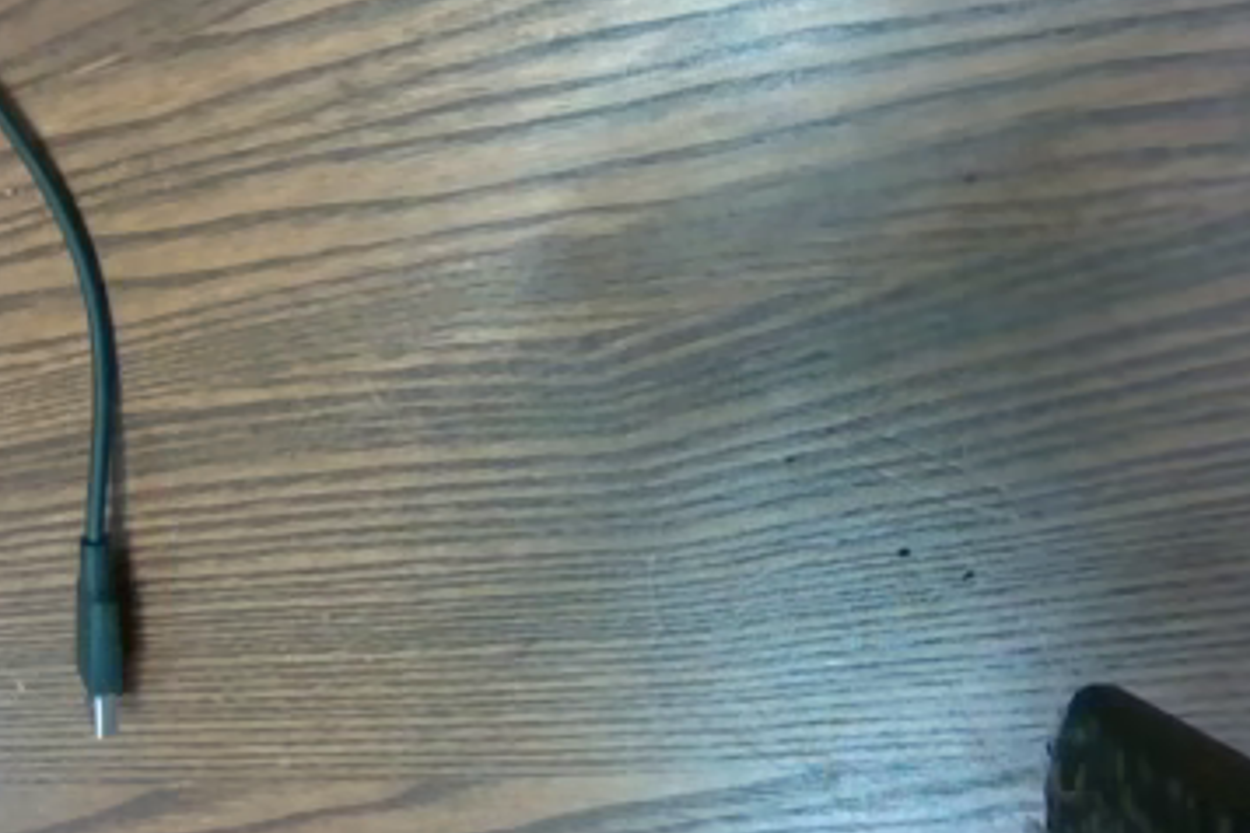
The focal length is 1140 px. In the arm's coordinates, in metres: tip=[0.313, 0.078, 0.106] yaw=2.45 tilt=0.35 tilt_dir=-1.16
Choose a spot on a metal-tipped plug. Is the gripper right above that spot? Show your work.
Metal-tipped plug: at (99, 572)
Spot straight below the gripper: (707, 353)
Gap right in the picture ≈ -0.132 m
Gap up in the picture ≈ -0.064 m
Picture right, in the arm's axes = (cos(yaw), sin(yaw)) = (cos(2.45), sin(2.45)) = (-0.770, 0.638)
Picture up, in the arm's axes = (-sin(yaw), cos(yaw)) = (-0.638, -0.770)
Move = gap right · picture right + gap up · picture up = -0.132 · (-0.770, 0.638) + (-0.064) · (-0.638, -0.770) = (0.142, -0.035) m
Goal = tip + move = (0.313, 0.078) + (0.142, -0.035) = (0.455, 0.043) m
Length of the move = √(0.142² + (-0.035)²) = 0.146 m
Lined up (within 0.02 m)? 0.146 ≥ 0.02, so no
